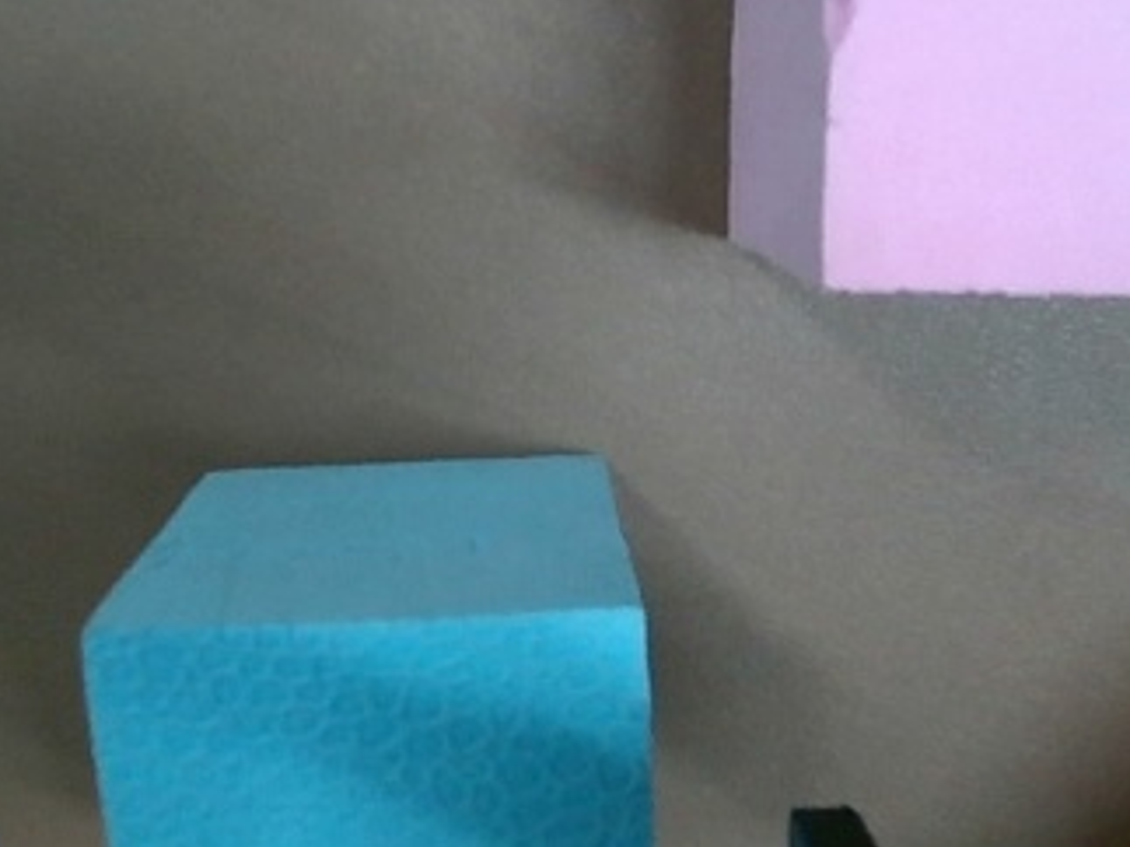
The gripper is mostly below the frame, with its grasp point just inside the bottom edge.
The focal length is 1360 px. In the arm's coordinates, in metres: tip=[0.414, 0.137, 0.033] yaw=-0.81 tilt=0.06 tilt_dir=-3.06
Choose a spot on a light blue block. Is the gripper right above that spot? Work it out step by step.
Light blue block: pixel (372, 841)
Going straight down, the gripper lands at: (394, 831)
Gap right in the picture ~ 0.000 m
Gap up in the picture ~ 0.011 m
Picture right, in the arm's axes = (cos(yaw), sin(yaw)) = (cos(-0.81), sin(-0.81)) = (0.689, -0.724)
Picture up, in the arm's axes = (-sin(yaw), cos(yaw)) = (0.724, 0.689)
Move = gap right * picture right + gap up * picture up = 0.000 * (0.689, -0.724) + 0.011 * (0.724, 0.689) = (0.008, 0.008) m
Target = tip + move = (0.414, 0.137) + (0.008, 0.008) = (0.422, 0.145) m
Distance to move = sqrt(0.008**2 + 0.008**2) = 0.011 m
Lined up (within 0.02 m)? 0.011 < 0.02, so yes
